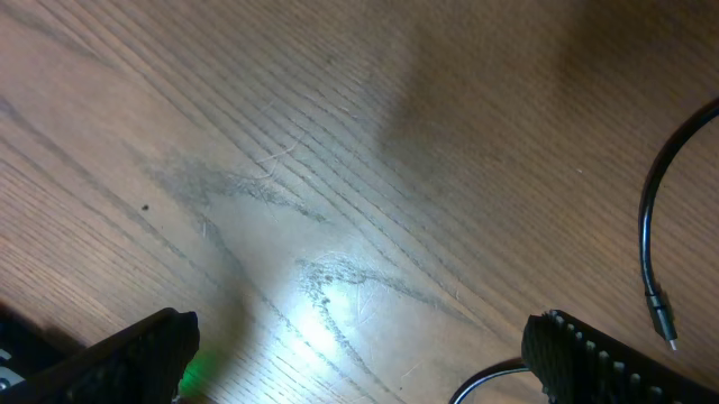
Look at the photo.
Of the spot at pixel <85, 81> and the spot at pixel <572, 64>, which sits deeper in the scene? the spot at pixel <85, 81>
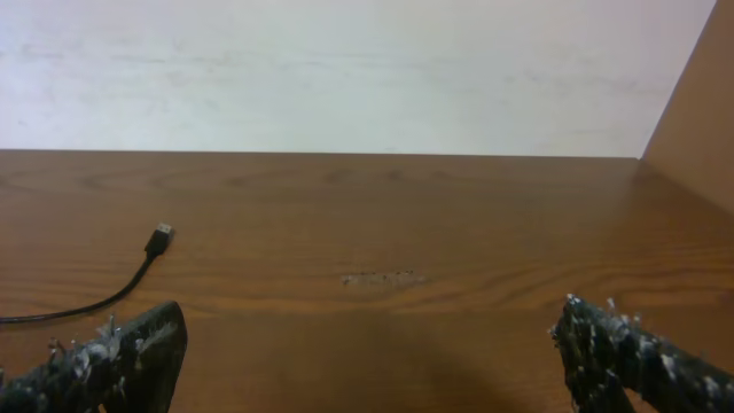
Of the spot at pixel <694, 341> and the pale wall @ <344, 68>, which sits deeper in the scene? the pale wall @ <344, 68>
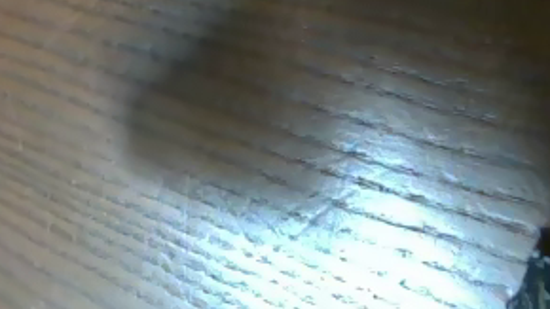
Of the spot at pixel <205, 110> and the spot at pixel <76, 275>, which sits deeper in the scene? the spot at pixel <76, 275>
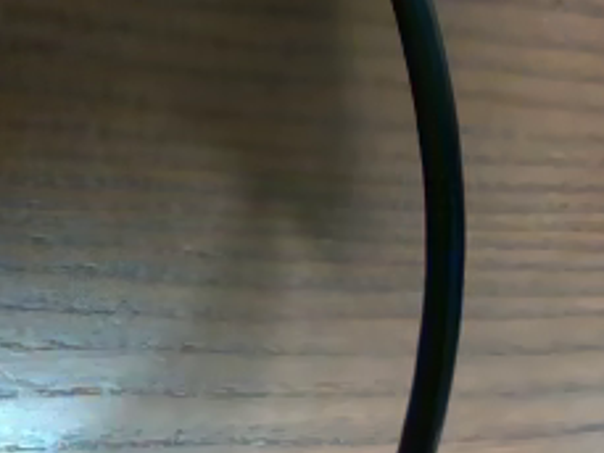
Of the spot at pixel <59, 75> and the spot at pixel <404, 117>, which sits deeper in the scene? the spot at pixel <404, 117>
